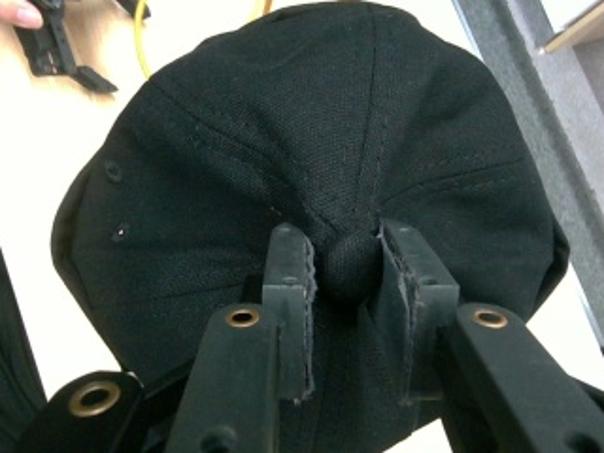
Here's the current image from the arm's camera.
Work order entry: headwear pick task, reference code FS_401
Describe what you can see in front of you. A black cap with stitched seams and small eyelets fills most of the view, and its fabric is bunched between my two dark gripper fingers. It is over a light-coloured surface, with a yellow cable behind it. Part of a hand and a black object are at the upper left, and there is grey flooring on the right.
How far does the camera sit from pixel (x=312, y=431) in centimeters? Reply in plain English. The depth is 11.7 cm.
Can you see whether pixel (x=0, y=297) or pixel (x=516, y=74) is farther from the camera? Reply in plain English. I'd go with pixel (x=516, y=74).
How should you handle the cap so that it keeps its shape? Pinch the fabric gently and lift it slowly so the crown isn't crushed or creased.
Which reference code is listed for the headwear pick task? FS_401
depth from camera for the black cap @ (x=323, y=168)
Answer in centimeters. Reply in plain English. It's about 10.6 cm away.
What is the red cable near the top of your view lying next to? The cable is yellow, not red; it's by the cap.
